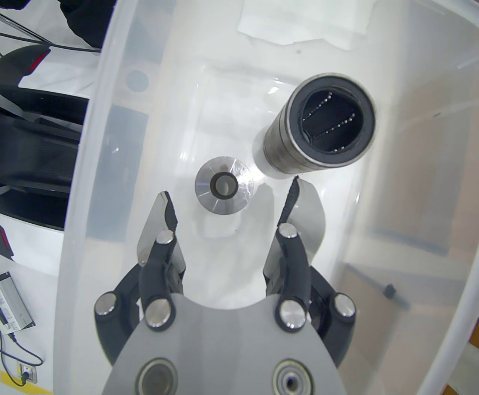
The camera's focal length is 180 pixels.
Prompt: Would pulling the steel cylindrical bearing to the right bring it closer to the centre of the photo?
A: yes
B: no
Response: B

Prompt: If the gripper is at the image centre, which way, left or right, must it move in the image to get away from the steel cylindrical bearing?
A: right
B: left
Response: B

